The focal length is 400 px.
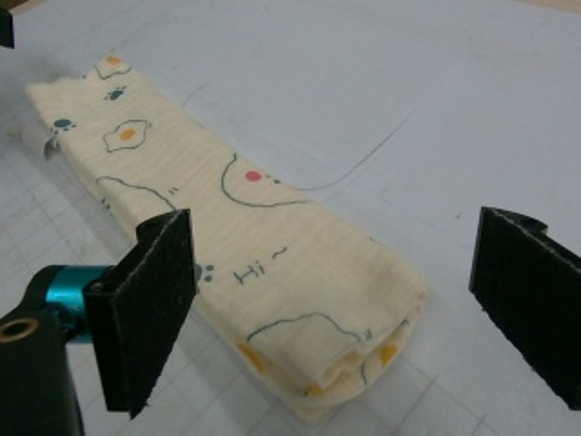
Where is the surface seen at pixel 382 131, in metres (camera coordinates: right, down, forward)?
(0.053, -0.050, 0.229)

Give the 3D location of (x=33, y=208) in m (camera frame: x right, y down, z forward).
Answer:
(-0.161, -0.006, 0.246)

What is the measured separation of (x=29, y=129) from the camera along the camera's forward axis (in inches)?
10.89

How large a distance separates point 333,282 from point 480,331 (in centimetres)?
6.1

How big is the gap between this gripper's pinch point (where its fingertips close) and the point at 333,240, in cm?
5.8

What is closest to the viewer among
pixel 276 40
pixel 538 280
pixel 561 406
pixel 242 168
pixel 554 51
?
pixel 538 280

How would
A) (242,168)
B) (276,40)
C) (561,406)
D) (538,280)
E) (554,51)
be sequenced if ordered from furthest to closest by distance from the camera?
(276,40)
(554,51)
(242,168)
(561,406)
(538,280)

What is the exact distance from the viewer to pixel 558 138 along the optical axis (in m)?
0.202

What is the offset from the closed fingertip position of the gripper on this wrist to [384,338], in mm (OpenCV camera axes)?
(24, 37, 28)

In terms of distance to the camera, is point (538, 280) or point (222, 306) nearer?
point (538, 280)

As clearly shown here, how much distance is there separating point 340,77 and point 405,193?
109mm

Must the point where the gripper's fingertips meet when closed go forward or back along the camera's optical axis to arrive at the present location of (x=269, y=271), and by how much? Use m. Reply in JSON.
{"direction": "forward", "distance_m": 0.049}

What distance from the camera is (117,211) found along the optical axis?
20.7 cm

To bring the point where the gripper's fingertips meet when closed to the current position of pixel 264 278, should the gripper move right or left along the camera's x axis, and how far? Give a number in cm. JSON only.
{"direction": "left", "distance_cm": 2.0}

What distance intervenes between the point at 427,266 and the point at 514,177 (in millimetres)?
68

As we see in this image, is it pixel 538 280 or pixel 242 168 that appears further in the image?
pixel 242 168

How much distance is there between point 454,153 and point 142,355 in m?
0.188

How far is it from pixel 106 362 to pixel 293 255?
0.106m

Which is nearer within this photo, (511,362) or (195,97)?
(511,362)

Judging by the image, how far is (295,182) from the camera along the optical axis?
21.8 cm

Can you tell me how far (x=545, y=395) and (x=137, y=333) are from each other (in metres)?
0.142

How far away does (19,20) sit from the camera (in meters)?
0.441

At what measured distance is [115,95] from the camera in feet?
0.898

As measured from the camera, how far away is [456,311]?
6.34 inches

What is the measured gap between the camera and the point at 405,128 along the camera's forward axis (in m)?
0.227

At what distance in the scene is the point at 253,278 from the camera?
0.517 feet

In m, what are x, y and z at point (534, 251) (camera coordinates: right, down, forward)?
(0.050, 0.007, 0.080)
